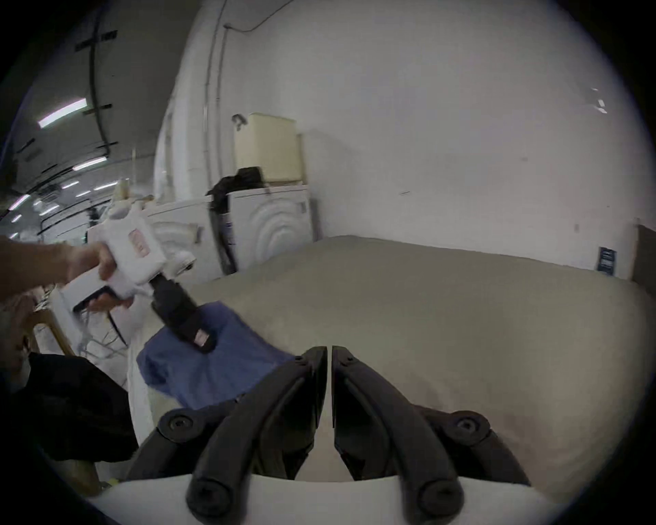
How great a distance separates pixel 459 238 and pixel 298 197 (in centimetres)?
92.9

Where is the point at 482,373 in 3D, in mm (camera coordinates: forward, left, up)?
(193, -226, -161)

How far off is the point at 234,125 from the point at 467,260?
4.919ft

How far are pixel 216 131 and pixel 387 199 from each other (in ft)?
5.33

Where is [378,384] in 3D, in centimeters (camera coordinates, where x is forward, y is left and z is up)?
(6.6, -2.0, -4.8)

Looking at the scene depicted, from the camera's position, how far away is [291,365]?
0.08 metres

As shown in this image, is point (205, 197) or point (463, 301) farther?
point (205, 197)

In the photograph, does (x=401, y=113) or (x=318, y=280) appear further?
(x=401, y=113)

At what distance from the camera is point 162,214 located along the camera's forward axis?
1.818 feet

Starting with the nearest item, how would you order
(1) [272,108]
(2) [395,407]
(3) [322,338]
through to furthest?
(2) [395,407], (3) [322,338], (1) [272,108]

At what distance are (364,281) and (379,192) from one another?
683mm

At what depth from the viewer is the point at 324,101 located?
3.302 feet

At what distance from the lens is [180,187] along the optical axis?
55.84 inches

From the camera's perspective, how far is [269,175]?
1038mm

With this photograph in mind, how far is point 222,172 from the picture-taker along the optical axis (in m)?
1.45

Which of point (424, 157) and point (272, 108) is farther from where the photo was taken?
point (272, 108)

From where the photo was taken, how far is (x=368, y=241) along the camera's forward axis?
104.6cm

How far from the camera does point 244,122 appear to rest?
0.91 m

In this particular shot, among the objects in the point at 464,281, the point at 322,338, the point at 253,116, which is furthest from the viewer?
the point at 253,116

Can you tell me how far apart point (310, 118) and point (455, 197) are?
1072 millimetres

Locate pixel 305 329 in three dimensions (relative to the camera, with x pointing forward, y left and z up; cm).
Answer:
(36.7, 4.5, -13.1)

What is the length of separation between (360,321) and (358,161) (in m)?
0.98

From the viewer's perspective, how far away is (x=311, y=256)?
2.759ft
